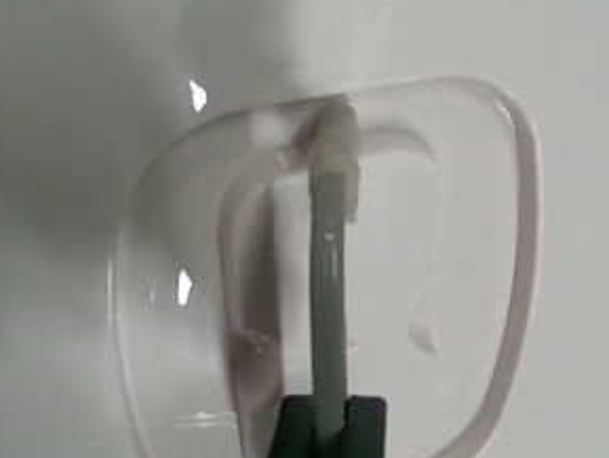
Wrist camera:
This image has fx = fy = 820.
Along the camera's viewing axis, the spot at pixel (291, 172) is 18 cm out.
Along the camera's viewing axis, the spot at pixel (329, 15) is 18 cm out.
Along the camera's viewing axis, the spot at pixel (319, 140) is 18 cm out.
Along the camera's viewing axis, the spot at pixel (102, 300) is 20 cm out.
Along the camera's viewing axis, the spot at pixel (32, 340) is 20 cm out.
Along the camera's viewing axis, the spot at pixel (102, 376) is 21 cm out.
